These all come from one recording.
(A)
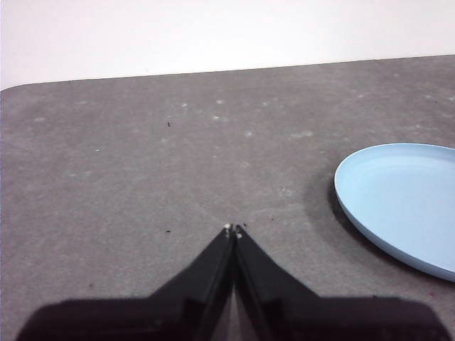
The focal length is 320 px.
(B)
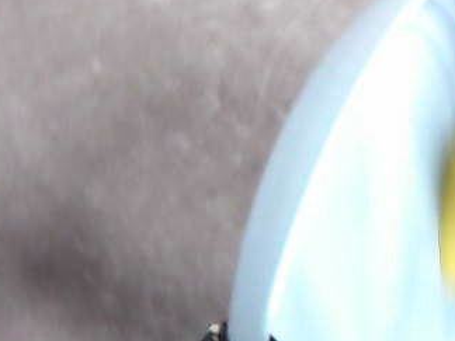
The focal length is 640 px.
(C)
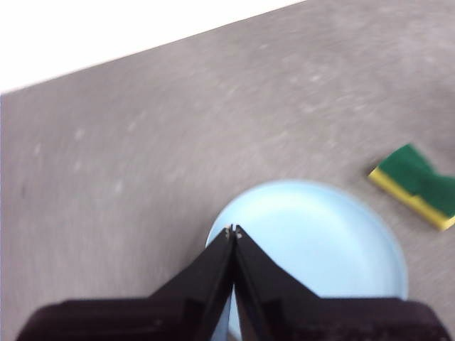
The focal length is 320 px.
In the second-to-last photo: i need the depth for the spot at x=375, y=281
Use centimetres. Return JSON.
{"answer_cm": 17.0}

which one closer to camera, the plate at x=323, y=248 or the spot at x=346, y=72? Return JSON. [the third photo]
{"answer": "plate at x=323, y=248"}

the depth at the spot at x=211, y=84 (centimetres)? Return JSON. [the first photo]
{"answer_cm": 67.7}

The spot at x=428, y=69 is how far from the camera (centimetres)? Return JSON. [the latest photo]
{"answer_cm": 60.1}

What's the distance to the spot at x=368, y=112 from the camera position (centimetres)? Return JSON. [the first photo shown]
{"answer_cm": 53.6}

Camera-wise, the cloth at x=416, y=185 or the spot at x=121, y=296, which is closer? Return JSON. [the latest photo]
{"answer": "spot at x=121, y=296"}

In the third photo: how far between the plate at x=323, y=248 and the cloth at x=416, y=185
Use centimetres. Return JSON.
{"answer_cm": 14.8}

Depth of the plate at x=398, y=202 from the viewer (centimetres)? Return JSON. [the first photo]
{"answer_cm": 32.7}

